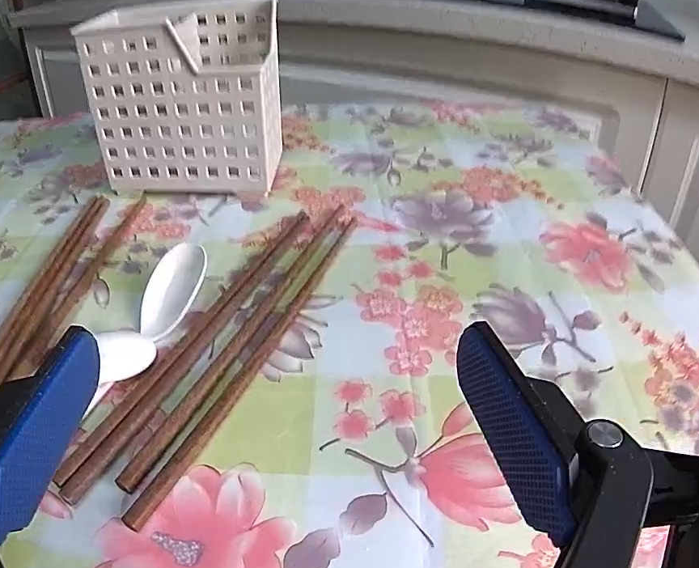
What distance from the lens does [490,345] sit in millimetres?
103

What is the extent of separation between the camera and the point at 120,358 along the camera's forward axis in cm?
23.9

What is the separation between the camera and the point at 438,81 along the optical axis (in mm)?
690

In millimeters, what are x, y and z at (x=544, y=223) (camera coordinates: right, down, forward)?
(155, -42, 372)

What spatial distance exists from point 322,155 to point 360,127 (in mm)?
80

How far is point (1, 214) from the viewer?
361 mm

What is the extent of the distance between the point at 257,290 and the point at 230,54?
203 mm

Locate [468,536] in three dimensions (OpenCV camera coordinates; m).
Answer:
(0.053, 0.108, 0.190)

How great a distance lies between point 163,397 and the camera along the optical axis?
23.8cm

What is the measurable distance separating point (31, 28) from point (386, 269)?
1.30m

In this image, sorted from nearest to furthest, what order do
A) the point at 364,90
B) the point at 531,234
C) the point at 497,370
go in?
the point at 497,370
the point at 531,234
the point at 364,90

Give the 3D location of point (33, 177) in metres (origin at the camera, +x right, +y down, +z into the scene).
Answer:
(-0.313, -0.098, 0.417)

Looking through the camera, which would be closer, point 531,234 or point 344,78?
point 531,234

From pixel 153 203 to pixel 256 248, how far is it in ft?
0.37

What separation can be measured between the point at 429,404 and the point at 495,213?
0.640 ft

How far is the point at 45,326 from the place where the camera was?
0.27 metres

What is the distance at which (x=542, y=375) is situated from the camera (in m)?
0.26

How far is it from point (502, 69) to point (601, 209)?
329mm

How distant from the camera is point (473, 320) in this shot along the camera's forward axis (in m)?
0.29

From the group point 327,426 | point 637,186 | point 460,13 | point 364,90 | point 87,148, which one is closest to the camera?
point 327,426

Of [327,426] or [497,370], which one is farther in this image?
[327,426]

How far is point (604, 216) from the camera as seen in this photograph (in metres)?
0.38

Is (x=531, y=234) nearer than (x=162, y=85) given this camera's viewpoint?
No
